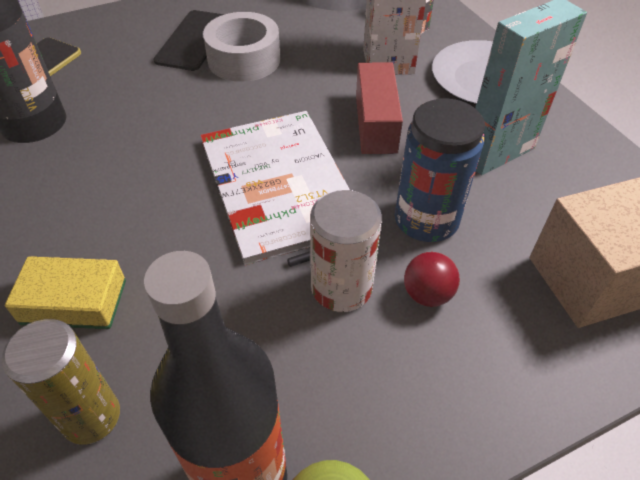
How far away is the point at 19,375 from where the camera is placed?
1.357ft

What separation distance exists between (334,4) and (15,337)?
0.760m

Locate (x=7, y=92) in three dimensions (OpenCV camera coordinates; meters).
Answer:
(-0.383, -0.181, 0.707)

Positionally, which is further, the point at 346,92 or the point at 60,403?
the point at 346,92

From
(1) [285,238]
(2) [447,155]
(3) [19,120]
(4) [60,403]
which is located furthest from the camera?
(3) [19,120]

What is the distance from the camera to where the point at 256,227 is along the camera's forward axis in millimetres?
658

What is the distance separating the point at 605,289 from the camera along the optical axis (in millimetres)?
538

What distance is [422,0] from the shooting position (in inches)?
30.56

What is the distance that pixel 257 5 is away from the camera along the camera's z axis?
99.2 cm

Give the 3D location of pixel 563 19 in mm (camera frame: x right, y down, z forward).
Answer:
(255, -231, 603)

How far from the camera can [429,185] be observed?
0.589 meters

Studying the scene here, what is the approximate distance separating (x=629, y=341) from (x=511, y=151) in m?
0.270

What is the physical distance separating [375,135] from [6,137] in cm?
49.0

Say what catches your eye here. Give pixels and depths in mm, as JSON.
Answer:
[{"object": "phone", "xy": [186, 43], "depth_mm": 903}]

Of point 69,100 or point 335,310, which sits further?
point 69,100

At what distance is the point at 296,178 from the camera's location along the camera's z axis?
2.323ft

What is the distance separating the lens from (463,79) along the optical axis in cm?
85.3

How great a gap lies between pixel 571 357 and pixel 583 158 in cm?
30.2
